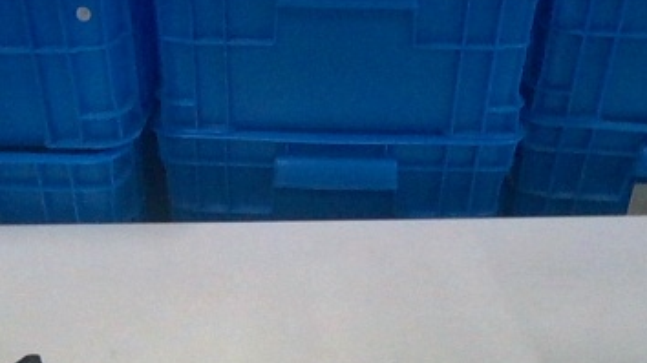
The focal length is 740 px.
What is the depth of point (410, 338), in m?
0.48
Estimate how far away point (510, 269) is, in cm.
54.4
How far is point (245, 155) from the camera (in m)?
0.63
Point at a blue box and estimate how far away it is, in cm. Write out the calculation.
Pixel: (370, 33)
Opposite edges: (158, 1), (536, 1)
Apparent span = 536 - 158 = 378 px
Real span ~ 28.9 cm
Distance from the camera = focal length * real span / apparent span = 740 * 28.9 / 378 = 56.6 cm
